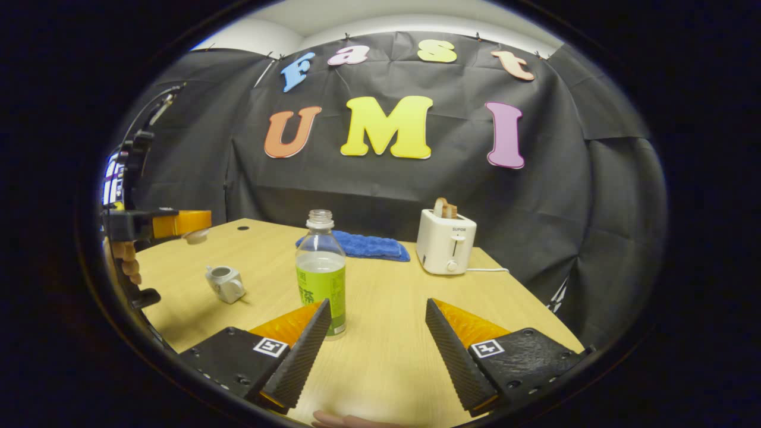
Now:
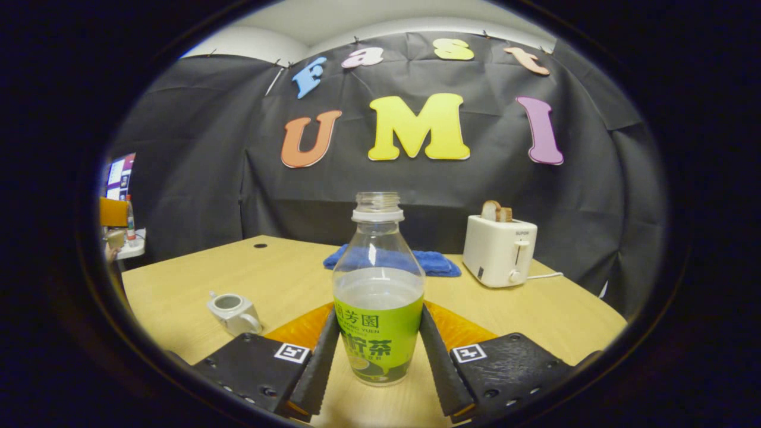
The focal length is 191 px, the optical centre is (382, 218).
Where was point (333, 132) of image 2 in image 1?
[312, 127]
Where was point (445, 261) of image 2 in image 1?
[397, 248]
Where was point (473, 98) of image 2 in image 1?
[444, 102]
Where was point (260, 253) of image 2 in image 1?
[243, 234]
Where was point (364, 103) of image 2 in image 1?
[342, 101]
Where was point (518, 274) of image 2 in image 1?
[455, 264]
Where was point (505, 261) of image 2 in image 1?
[443, 252]
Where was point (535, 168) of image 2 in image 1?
[494, 170]
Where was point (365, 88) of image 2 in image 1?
[345, 87]
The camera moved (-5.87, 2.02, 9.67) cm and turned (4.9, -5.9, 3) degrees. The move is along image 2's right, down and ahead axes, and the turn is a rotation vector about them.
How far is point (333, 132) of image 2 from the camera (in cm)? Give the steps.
Match in image 1: (312, 127)
Lens distortion: too large to triangulate
Depth by eye ≈ 73.3 cm
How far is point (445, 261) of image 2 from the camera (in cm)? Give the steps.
Match in image 1: (397, 248)
Lens distortion: too large to triangulate
Depth by eye ≈ 50.4 cm
